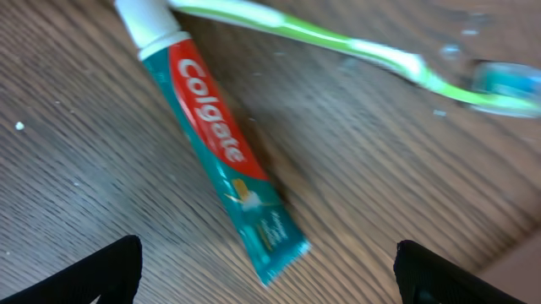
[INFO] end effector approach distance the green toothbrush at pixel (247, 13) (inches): 2.4
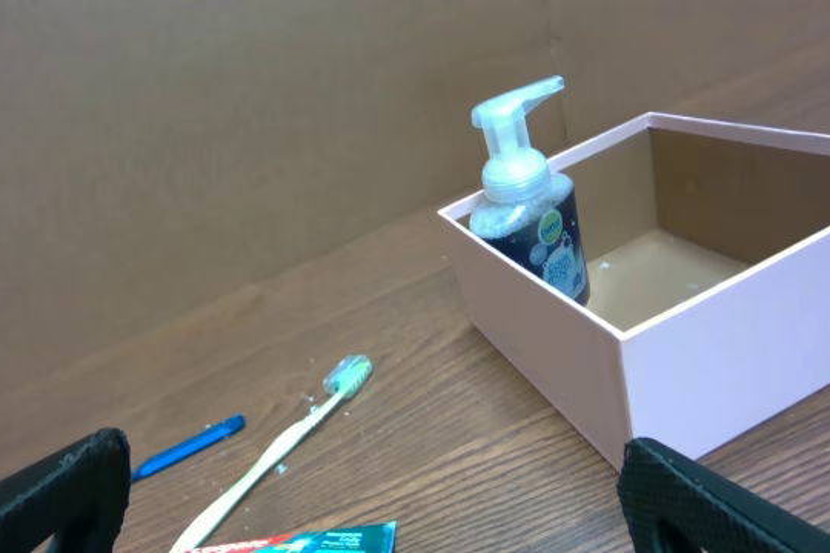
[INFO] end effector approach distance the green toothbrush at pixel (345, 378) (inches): 9.5
